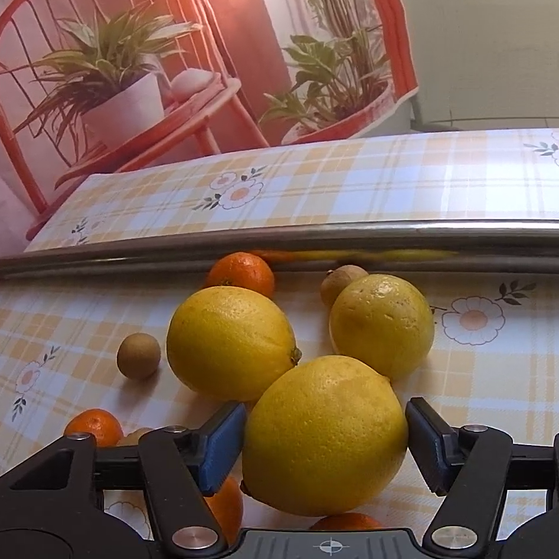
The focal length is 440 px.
Is the right half of the image free of the long steel tube?
Answer:
no
Which side should I shove the long steel tube from, right or left, so it slides out of the frame across the closer side edge?
Answer:
left
